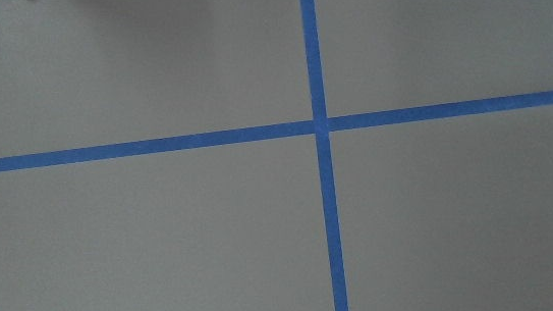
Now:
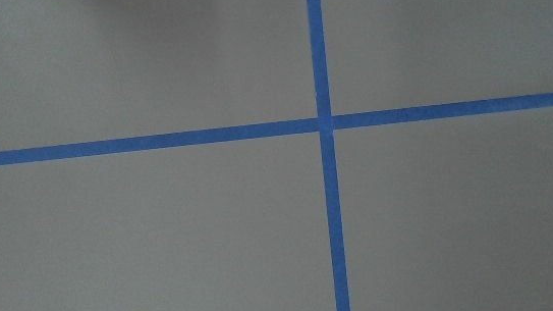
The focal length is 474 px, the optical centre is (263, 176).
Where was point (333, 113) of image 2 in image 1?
[328, 115]
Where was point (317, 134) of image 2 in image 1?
[313, 136]
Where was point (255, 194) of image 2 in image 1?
[252, 196]
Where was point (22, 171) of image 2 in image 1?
[22, 177]
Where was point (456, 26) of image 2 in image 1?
[449, 27]
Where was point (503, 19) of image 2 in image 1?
[496, 20]
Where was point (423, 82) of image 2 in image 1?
[417, 83]
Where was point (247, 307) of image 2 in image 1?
[246, 309]
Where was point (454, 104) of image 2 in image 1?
[449, 104]
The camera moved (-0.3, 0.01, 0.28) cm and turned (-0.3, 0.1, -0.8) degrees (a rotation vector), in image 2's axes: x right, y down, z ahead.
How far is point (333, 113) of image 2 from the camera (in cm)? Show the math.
Match in image 1: (328, 115)
Lens distortion: small
Corrected for the turn = (328, 115) rotated by (0.3, -0.1, 0.8) degrees = (328, 113)
Shift in x = 328 - 333 = -5 px, too small to triangulate
Estimated depth ~ 34.0 cm
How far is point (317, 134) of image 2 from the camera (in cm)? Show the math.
Match in image 1: (313, 136)
Lens distortion: small
Corrected for the turn = (313, 136) rotated by (0.3, -0.1, 0.8) degrees = (313, 134)
Shift in x = 313 - 317 = -4 px, too small to triangulate
Estimated depth ~ 34.1 cm
